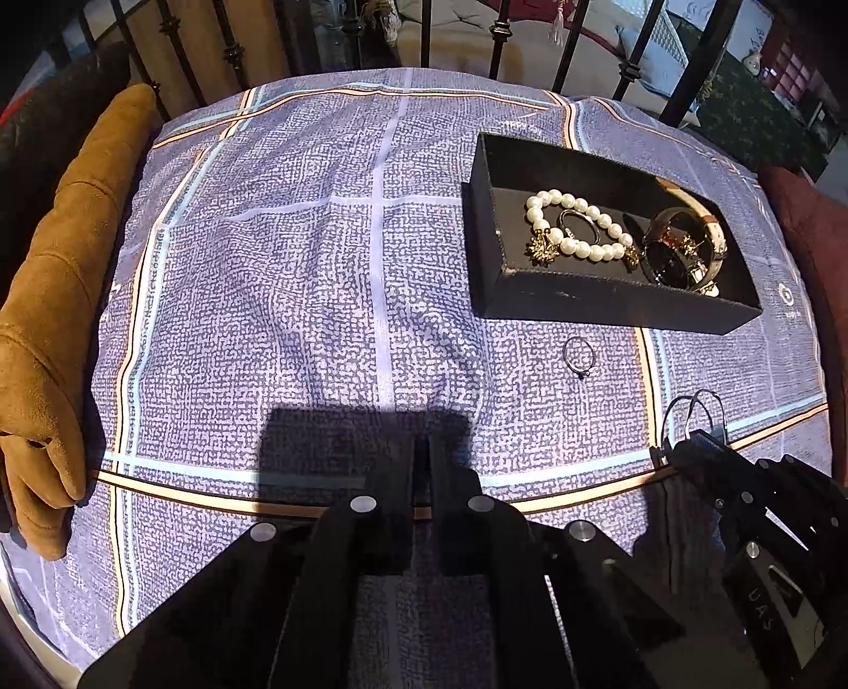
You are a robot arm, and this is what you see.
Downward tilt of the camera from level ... 70 degrees
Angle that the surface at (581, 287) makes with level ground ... 88 degrees
